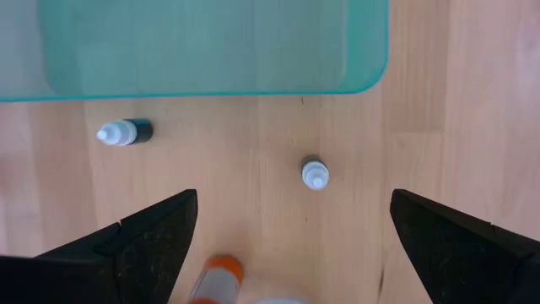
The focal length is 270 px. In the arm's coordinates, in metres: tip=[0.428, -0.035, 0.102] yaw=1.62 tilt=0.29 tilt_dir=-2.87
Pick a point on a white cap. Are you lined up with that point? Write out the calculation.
White cap: pixel (315, 174)
Going straight down, the gripper lands at: (295, 170)
Gap right in the picture ≈ 0.013 m
Gap up in the picture ≈ 0.002 m
Picture right, in the arm's axes = (cos(yaw), sin(yaw)) = (cos(1.62), sin(1.62)) = (-0.049, 0.999)
Picture up, in the arm's axes = (-sin(yaw), cos(yaw)) = (-0.999, -0.049)
Move = gap right * picture right + gap up * picture up = 0.013 * (-0.049, 0.999) + 0.002 * (-0.999, -0.049) = (-0.003, 0.013) m
Goal = tip + move = (0.428, -0.035) + (-0.003, 0.013) = (0.425, -0.022) m
Length of the move = sqrt((-0.003)^2 + 0.013^2) = 0.013 m
Lined up (within 0.02 m)? 0.013 < 0.02, so yes
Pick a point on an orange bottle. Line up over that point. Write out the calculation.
Orange bottle: pixel (216, 288)
Going straight down, the gripper lands at: (295, 170)
Gap right in the picture ≈ -0.055 m
Gap up in the picture ≈ -0.077 m
Picture right, in the arm's axes = (cos(yaw), sin(yaw)) = (cos(1.62), sin(1.62)) = (-0.049, 0.999)
Picture up, in the arm's axes = (-sin(yaw), cos(yaw)) = (-0.999, -0.049)
Move = gap right * picture right + gap up * picture up = -0.055 * (-0.049, 0.999) + (-0.077) * (-0.999, -0.049) = (0.080, -0.051) m
Goal = tip + move = (0.428, -0.035) + (0.080, -0.051) = (0.508, -0.086) m
Length of the move = sqrt(0.080^2 + (-0.051)^2) = 0.095 m
Lined up to begin with (within 0.02 m)? 0.095 >= 0.02, so no
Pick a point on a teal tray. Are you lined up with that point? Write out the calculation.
Teal tray: pixel (89, 49)
Going straight down, the gripper lands at: (295, 170)
Gap right in the picture ≈ -0.160 m
Gap up in the picture ≈ 0.097 m
Picture right, in the arm's axes = (cos(yaw), sin(yaw)) = (cos(1.62), sin(1.62)) = (-0.049, 0.999)
Picture up, in the arm's axes = (-sin(yaw), cos(yaw)) = (-0.999, -0.049)
Move = gap right * picture right + gap up * picture up = -0.160 * (-0.049, 0.999) + 0.097 * (-0.999, -0.049) = (-0.089, -0.165) m
Goal = tip + move = (0.428, -0.035) + (-0.089, -0.165) = (0.339, -0.200) m
Length of the move = sqrt((-0.089)^2 + (-0.165)^2) = 0.187 m
Lined up (within 0.02 m)? 0.187 >= 0.02, so no
